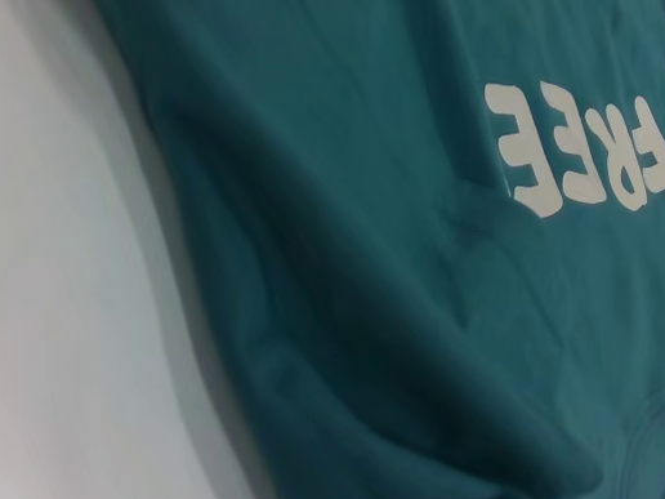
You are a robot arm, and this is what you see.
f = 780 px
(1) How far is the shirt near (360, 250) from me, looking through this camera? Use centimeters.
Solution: 18.5 centimeters
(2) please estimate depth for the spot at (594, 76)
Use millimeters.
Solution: 361 millimeters
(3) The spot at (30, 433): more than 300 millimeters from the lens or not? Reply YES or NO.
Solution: NO
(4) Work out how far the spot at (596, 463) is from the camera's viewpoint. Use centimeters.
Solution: 20.6 centimeters
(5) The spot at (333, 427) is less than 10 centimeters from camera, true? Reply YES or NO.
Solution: NO
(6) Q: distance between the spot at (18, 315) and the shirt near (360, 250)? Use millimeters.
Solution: 75 millimeters
